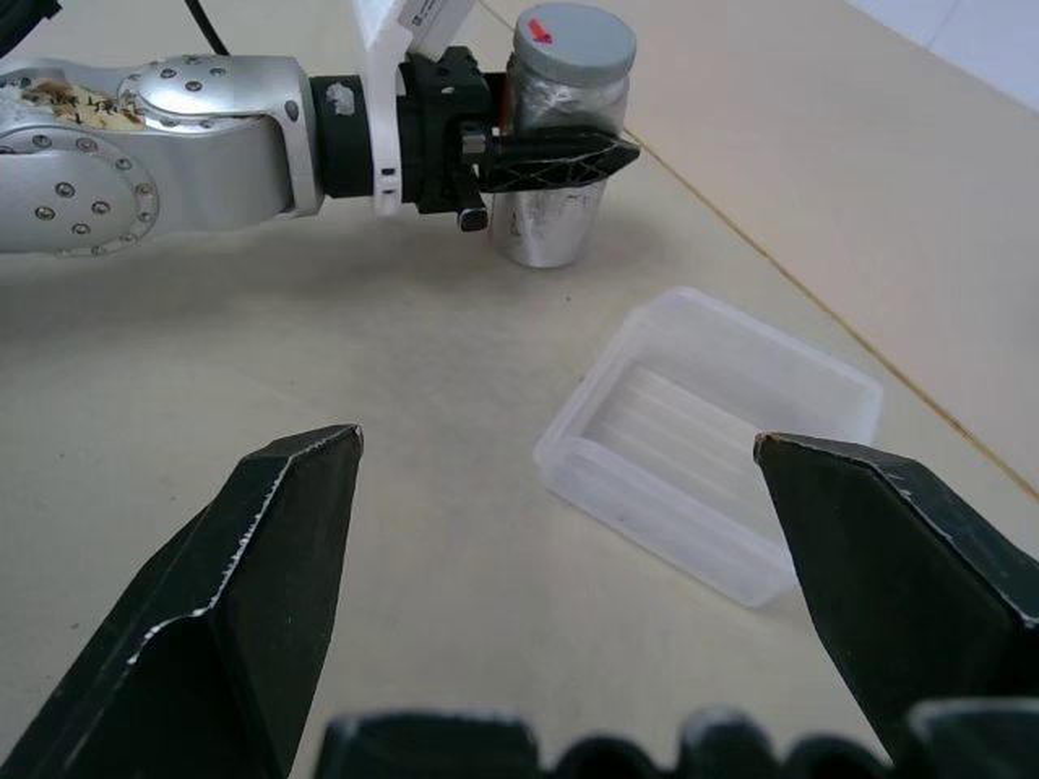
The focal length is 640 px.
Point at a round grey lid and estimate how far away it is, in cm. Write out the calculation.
Location: (575, 44)
Edges: (515, 29), (633, 59)
Span in the image = √((633 - 515)² + (59 - 29)²) = 122 px
Real span ≈ 4.9 cm
Distance = focal length × real span / span in the image = 640 × 4.9 / 122 = 25.7 cm
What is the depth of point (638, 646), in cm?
22.2
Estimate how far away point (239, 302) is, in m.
0.288
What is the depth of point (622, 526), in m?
0.245
